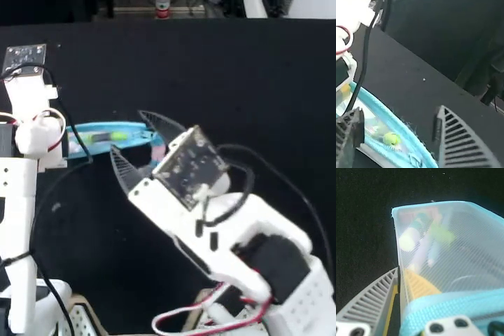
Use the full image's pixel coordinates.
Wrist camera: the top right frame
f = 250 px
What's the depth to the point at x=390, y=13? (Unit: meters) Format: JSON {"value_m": 0.777}
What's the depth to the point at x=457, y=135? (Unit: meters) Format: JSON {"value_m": 0.107}
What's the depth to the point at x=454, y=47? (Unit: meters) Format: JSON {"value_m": 0.734}
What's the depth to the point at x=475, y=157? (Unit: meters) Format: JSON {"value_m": 0.096}
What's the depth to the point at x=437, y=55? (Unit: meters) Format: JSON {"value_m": 0.773}
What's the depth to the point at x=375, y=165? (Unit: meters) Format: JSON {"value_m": 0.365}
